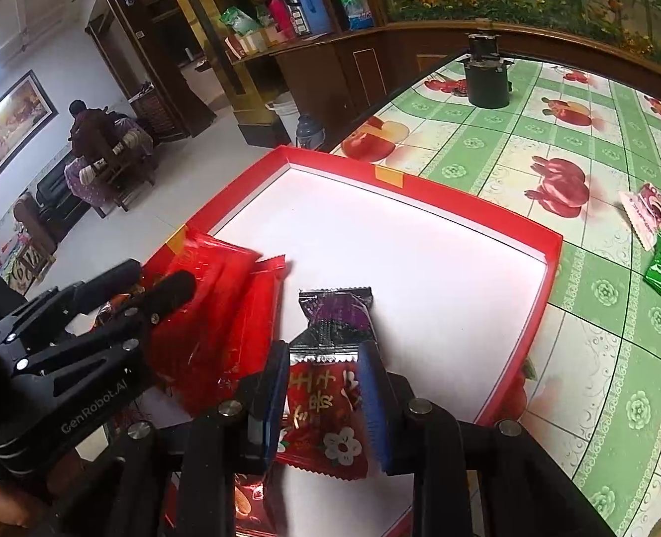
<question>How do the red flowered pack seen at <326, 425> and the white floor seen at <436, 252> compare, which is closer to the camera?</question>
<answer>red flowered pack</answer>
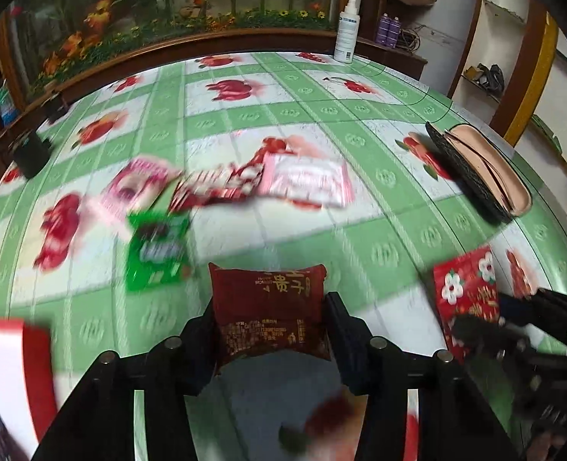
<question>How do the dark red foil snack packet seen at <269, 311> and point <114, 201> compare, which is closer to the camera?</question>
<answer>dark red foil snack packet seen at <269, 311></answer>
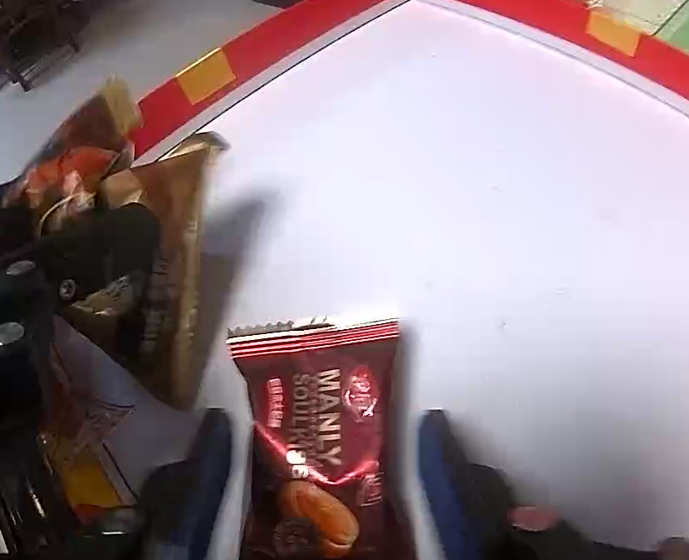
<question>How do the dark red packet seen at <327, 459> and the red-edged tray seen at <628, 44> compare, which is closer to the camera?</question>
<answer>dark red packet</answer>
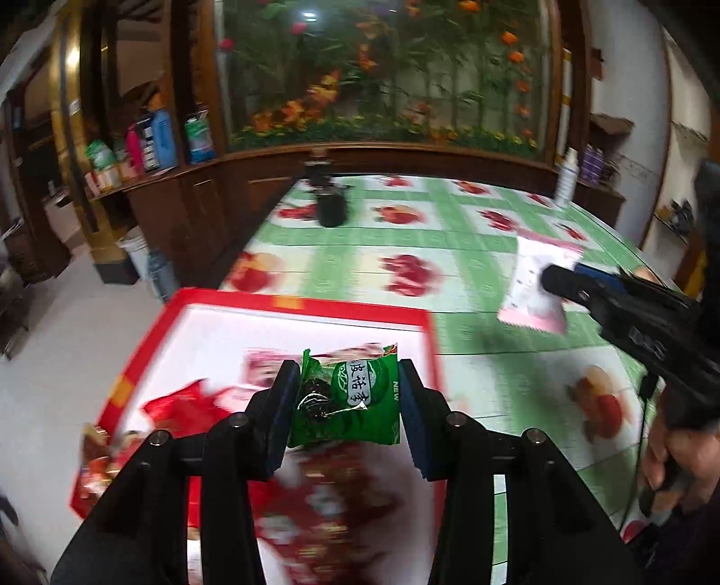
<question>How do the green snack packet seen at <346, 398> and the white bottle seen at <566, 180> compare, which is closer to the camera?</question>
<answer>green snack packet</answer>
